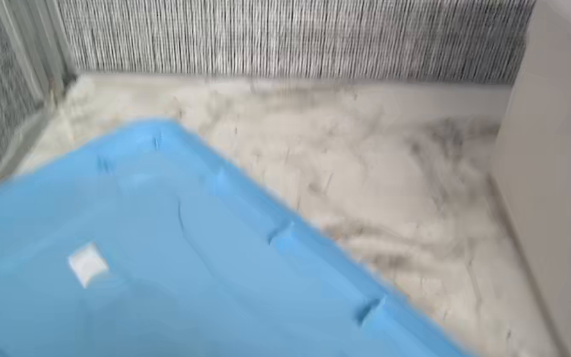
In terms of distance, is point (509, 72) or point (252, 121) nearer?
point (252, 121)

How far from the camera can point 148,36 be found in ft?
1.54

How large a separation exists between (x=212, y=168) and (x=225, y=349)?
0.14 m

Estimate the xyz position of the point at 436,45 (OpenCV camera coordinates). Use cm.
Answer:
(15.5, -13.1, 47.8)

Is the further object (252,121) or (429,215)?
(252,121)

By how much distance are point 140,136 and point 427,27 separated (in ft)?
1.02

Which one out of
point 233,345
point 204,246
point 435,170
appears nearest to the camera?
point 233,345

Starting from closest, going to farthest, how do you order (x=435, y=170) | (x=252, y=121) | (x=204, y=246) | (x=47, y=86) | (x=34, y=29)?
(x=204, y=246)
(x=435, y=170)
(x=252, y=121)
(x=34, y=29)
(x=47, y=86)

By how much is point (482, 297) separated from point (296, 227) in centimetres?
11.9

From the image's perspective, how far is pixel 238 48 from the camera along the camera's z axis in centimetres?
47.7

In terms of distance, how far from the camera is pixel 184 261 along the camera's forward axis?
0.28m

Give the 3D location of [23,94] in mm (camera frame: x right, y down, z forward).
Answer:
(-297, -88, 453)

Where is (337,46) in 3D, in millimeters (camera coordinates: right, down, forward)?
(53, -133, 477)

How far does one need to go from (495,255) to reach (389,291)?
0.09m

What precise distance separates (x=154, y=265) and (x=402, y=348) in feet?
0.51

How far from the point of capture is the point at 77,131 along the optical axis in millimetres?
374

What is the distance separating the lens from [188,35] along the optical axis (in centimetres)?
46.9

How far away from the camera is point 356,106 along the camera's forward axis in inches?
16.48

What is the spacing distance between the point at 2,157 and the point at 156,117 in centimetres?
18.2

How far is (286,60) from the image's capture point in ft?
1.59

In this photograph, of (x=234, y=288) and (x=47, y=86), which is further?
(x=47, y=86)

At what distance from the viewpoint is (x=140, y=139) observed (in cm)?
35.4

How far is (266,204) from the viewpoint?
0.31 meters
